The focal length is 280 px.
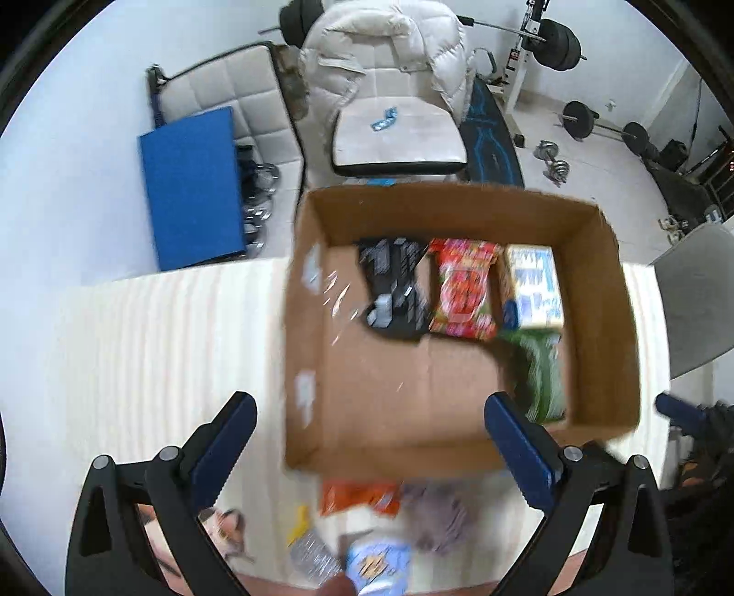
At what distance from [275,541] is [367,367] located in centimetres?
30.8

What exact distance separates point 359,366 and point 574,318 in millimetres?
312

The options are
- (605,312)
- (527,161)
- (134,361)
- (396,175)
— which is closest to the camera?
(605,312)

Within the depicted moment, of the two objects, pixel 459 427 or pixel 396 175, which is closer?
pixel 459 427

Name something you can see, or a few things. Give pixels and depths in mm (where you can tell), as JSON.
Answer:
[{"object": "green packet", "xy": [543, 376], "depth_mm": 289}, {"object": "open cardboard box", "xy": [610, 294], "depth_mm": 248}, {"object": "blue board", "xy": [192, 188], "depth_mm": 664}, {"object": "orange packet", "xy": [357, 497]}, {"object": "clear bottle", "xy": [317, 554]}, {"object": "black packet", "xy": [393, 288], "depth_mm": 356}]

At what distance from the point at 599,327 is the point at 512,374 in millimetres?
137

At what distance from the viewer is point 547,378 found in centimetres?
28.8

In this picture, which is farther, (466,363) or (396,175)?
(396,175)

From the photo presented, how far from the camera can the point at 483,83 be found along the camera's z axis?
1.234m

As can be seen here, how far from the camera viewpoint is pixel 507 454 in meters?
0.085

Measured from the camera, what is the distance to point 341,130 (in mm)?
871

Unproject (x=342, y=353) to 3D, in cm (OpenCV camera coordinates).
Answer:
(-3.2, 5.3, 36.1)

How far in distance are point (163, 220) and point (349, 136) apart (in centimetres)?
68.7

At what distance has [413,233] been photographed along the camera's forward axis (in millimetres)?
370

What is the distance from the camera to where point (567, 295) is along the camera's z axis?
34.1 centimetres

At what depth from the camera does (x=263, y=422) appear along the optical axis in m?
0.356

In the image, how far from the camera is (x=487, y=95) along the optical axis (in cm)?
119.8

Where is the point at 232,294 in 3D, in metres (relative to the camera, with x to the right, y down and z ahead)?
(-0.212, -0.028, 0.409)
